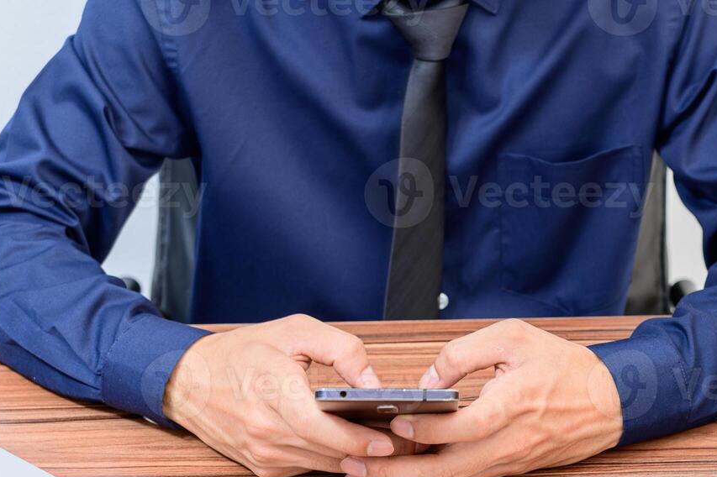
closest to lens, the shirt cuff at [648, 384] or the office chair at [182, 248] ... The shirt cuff.
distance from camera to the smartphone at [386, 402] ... 0.84 meters.
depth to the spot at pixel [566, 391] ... 0.95 meters.
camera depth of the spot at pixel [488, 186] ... 1.30 meters.
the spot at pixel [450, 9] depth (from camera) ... 1.16 meters.
